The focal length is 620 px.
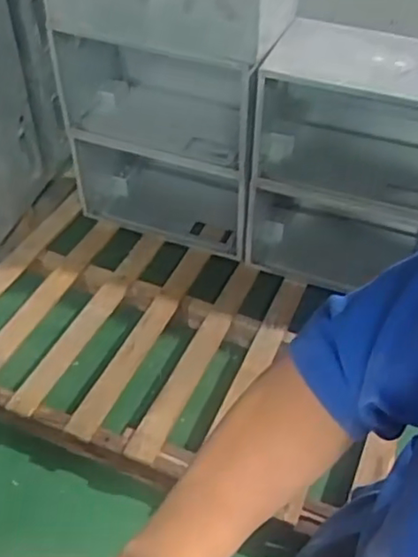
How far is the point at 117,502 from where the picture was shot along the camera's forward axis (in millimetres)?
1435

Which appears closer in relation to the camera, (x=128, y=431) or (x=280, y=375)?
(x=280, y=375)

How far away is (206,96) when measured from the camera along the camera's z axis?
183.3 centimetres

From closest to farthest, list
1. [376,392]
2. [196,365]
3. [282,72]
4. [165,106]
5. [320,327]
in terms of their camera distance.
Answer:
[376,392]
[320,327]
[282,72]
[196,365]
[165,106]

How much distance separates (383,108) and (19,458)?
50.86 inches

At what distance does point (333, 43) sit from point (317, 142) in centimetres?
33.5

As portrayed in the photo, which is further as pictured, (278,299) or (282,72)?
(278,299)

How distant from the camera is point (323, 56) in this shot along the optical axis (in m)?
1.382

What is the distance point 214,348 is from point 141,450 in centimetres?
34.9

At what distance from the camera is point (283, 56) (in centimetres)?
137.3

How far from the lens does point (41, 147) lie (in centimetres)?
198.1

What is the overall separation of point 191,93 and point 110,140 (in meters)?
0.301

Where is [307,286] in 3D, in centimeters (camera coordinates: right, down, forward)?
(27.7, 2.1, 173.1)

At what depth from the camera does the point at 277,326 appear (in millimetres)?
1605

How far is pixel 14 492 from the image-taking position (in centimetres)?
141.8

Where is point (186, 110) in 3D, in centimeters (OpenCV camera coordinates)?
(-6.3, -48.5, 180.9)

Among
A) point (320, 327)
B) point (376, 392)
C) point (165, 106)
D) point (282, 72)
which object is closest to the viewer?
point (376, 392)

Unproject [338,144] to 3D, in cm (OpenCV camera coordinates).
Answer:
(36.8, -38.1, 175.1)

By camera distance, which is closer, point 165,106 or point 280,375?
point 280,375

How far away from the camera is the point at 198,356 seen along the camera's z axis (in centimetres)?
159.4

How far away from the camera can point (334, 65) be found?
135.6 centimetres

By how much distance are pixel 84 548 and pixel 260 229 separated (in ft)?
3.225

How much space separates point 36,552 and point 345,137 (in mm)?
1321
